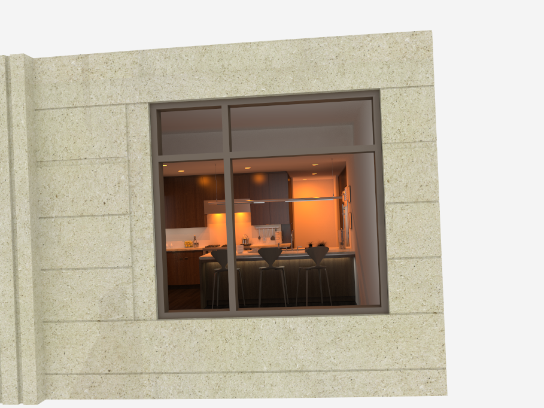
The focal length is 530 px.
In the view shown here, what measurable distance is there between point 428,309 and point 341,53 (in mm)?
2620

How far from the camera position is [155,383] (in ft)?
17.4

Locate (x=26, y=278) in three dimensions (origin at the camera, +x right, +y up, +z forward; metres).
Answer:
(-2.46, -0.75, 5.33)

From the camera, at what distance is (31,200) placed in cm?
538

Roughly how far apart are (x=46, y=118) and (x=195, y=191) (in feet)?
22.6

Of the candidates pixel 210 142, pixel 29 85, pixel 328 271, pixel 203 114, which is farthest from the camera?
pixel 328 271

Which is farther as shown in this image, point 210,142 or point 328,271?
point 328,271

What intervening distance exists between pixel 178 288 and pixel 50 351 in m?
6.64

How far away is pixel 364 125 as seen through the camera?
6794 millimetres

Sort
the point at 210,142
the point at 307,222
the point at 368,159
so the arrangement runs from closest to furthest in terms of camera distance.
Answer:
the point at 368,159 → the point at 210,142 → the point at 307,222

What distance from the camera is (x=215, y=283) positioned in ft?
31.4

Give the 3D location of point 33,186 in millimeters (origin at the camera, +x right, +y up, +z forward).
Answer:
(-2424, 179, 5418)

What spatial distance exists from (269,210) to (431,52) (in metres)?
7.43

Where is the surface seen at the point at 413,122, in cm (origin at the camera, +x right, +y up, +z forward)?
(137, 78, 511)

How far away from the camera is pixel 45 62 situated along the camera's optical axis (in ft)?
18.1

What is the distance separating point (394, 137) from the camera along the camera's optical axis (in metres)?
5.13

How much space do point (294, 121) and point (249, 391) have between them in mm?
4215

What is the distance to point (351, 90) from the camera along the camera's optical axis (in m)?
5.22

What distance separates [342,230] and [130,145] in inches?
207

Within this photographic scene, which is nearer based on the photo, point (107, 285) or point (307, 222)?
point (107, 285)

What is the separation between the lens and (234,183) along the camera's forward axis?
1227 cm

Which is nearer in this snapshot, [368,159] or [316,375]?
[316,375]

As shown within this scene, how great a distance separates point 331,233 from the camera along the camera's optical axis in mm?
15893
